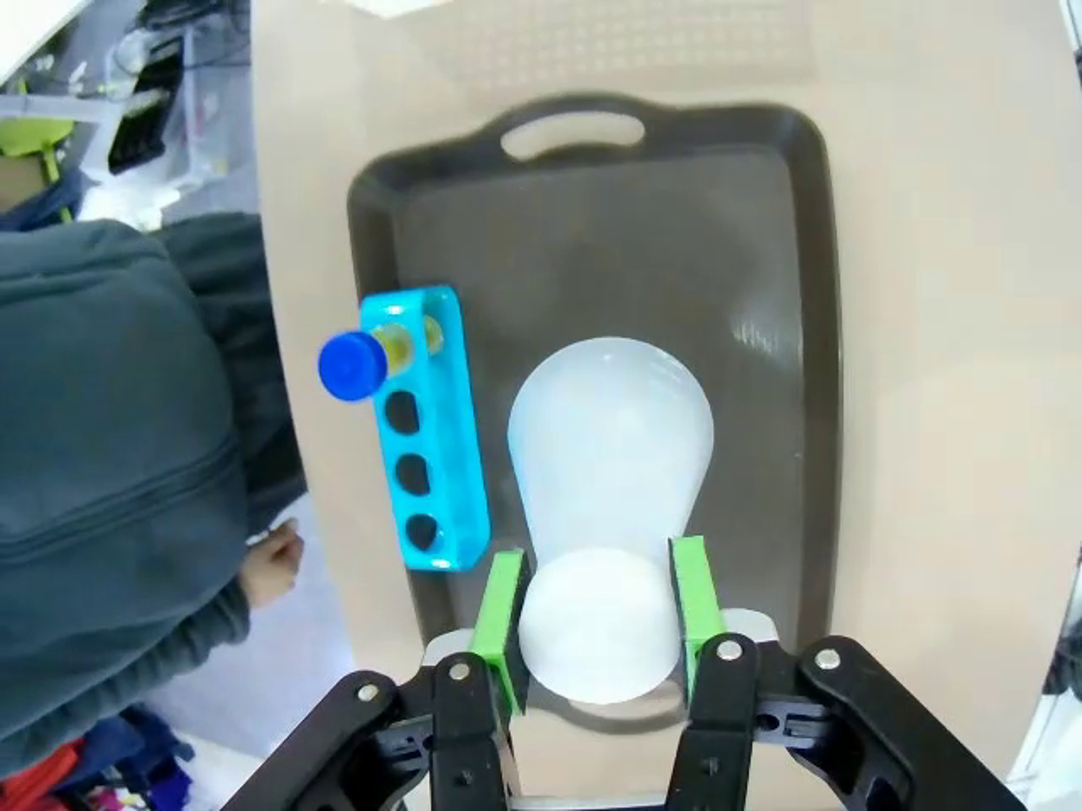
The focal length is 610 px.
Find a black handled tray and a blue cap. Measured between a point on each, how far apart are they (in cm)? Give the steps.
Black handled tray: at (795, 338), depth ≈ 34.4 cm
Blue cap: at (352, 365), depth ≈ 28.6 cm
Gap across the image ≈ 24.3 cm
Depth gap = 34.4 − 28.6 = 5.8 cm
Total distance = √(gap across the image² + depth gap²) = √(24.3² + 5.8²) = 25.0 cm
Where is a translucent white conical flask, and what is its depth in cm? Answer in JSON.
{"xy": [609, 443], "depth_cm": 18.9}
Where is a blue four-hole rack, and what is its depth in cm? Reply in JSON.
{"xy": [425, 465], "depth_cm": 37.4}
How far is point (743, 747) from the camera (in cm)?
7.8
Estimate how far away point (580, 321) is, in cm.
37.1
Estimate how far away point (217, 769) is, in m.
2.089
